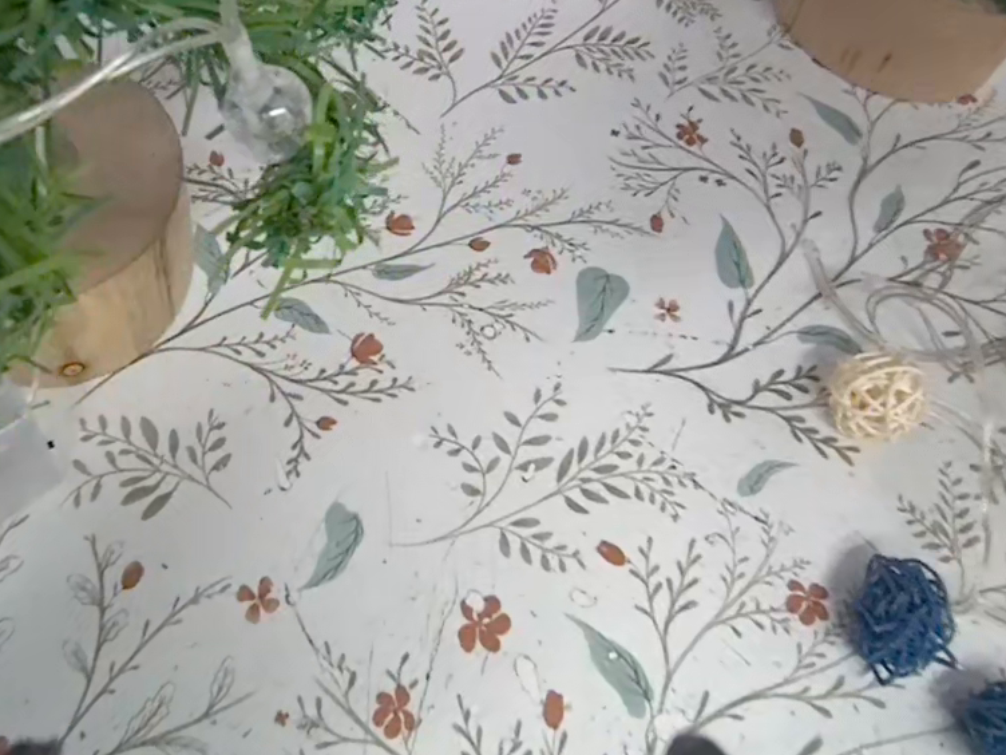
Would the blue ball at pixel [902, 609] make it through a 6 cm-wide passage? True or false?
True
